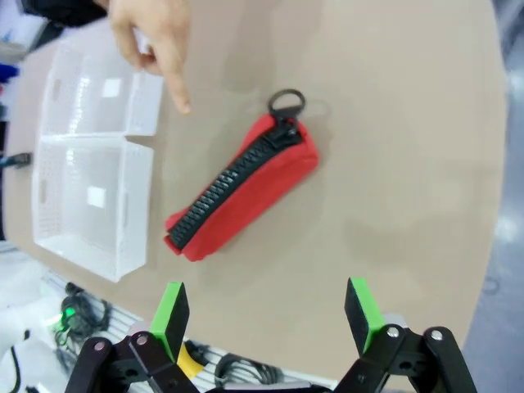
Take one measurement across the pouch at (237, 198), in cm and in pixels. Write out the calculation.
Actual span: about 20.2 cm
Edges: (186, 258), (301, 124)
Span in the image = sqrt((301 - 186)^2 + (258 - 124)^2) = 177 px
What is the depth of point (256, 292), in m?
0.40
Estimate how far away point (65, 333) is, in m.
0.72
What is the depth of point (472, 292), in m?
0.30
